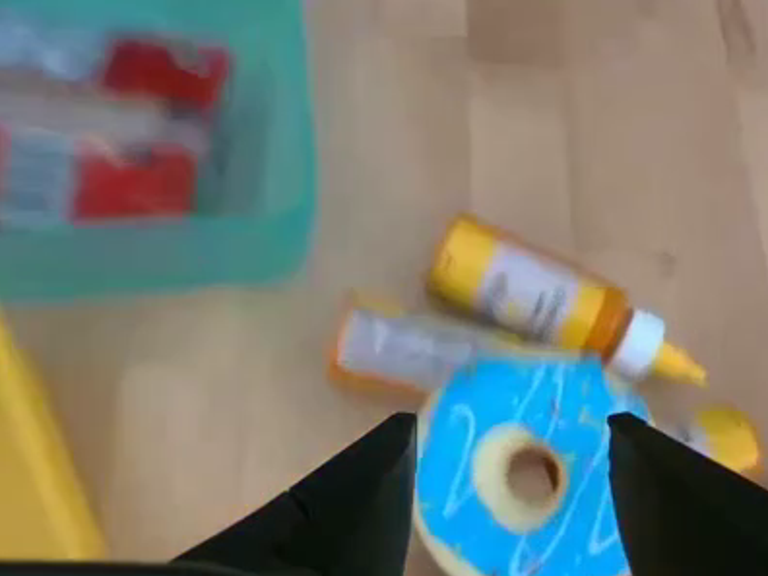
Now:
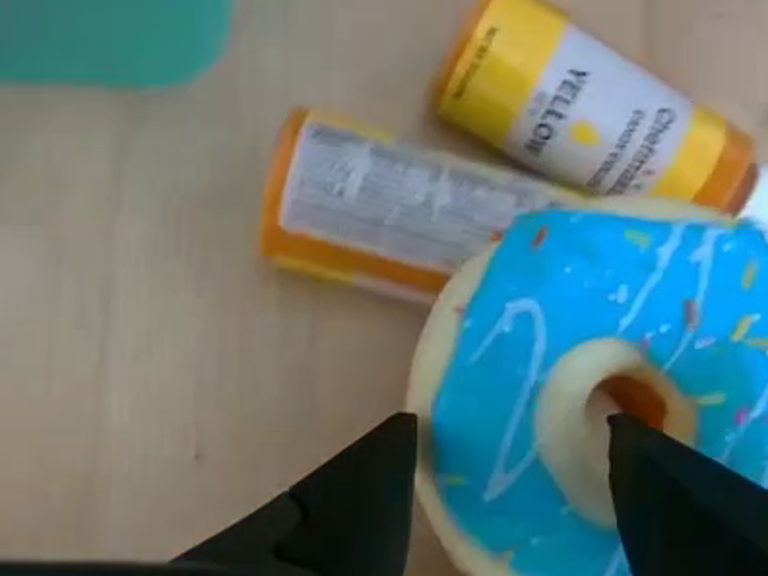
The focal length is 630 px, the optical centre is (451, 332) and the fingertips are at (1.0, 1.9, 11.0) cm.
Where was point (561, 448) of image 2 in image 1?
[489, 486]
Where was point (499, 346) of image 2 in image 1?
[450, 433]
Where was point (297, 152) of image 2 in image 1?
[347, 325]
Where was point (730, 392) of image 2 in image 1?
[579, 452]
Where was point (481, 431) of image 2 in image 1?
[441, 478]
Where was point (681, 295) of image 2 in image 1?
[548, 399]
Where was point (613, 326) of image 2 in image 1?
[512, 418]
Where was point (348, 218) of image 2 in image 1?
[376, 362]
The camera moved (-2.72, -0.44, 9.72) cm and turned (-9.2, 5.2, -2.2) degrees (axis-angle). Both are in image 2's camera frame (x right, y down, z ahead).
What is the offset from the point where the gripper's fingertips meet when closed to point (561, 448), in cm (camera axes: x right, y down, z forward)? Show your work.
In image 1: (489, 486)
Lens distortion: small
With the camera's turn undone = (489, 486) rotated by (9.2, -5.2, 2.2) degrees = (428, 382)
Parallax in x = 428 - 561 = -133 px
Pixels from centre = 428 - 451 = -23 px
Depth = (focal length * move right - pixels from centre * move ahead) / parallax = (630 * (-2.72) - (-23) * 9.72) / (-133) = (-1713.6 - (-223.56)) / (-133) = -1490.04 / (-133) = 11.2 cm
Right of the camera = (x - centre x) * depth / focal length = (561 - 451) * 11.2 / 630 = 2.0 cm
Down from the camera = (y - centre y) * depth / focal length = (448 - 332) * 11.2 / 630 = 2.1 cm
From the fingertips = (right, down, depth) - fingertips = (2.0, 2.1, 11.2) - (1.0, 1.9, 11.0) = (1.0, 0.2, 0.2) cm
Would the fingertips close on that exact spot? yes
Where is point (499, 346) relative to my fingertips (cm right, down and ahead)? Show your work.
In image 1: (450, 433)
Lens distortion: small
With the camera's turn undone = (450, 433) rotated by (9.2, -5.2, 2.2) degrees = (391, 330)
Parallax in x = 391 - 499 = -108 px
Pixels from centre = 391 - 451 = -60 px
Depth = (focal length * move right - pixels from centre * move ahead) / parallax = (630 * (-2.72) - (-60) * 9.72) / (-108) = (-1713.6 - (-583.2)) / (-108) = -1130.4 / (-108) = 10.5 cm
Right of the camera = (x - centre x) * depth / focal length = (499 - 451) * 10.5 / 630 = 0.8 cm
Down from the camera = (y - centre y) * depth / focal length = (346 - 332) * 10.5 / 630 = 0.2 cm
From the fingertips = (right, down, depth) - fingertips = (0.8, 0.2, 10.5) - (1.0, 1.9, 11.0) = (-0.2, -1.7, -0.5) cm
Would the fingertips close on that exact spot? maybe
